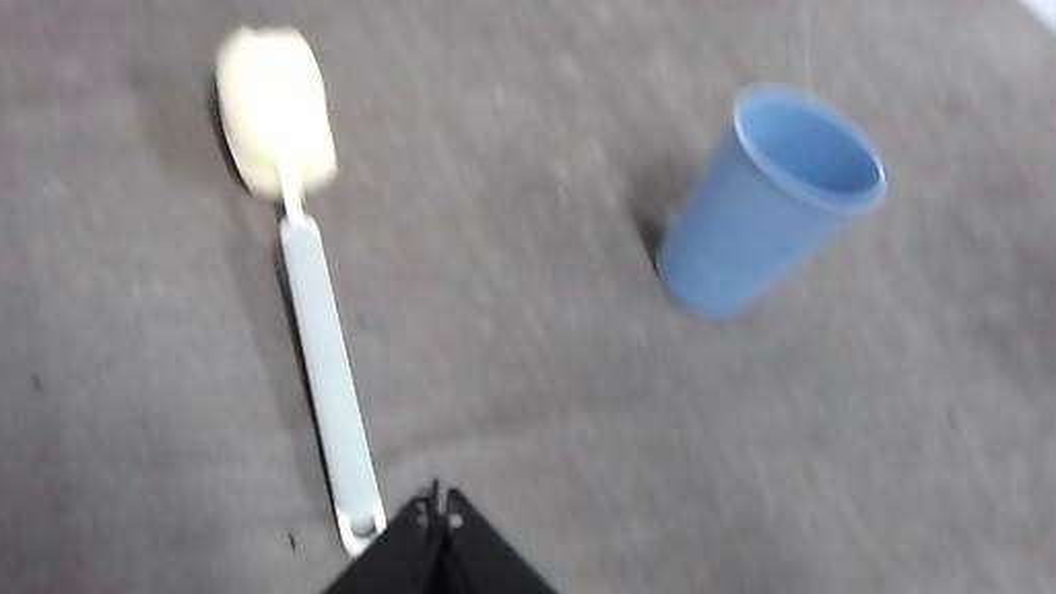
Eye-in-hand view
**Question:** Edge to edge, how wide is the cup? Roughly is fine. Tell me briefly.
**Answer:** I'd estimate 7 cm.

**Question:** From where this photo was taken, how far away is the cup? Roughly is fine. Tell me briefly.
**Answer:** The camera is 47 cm from the cup.

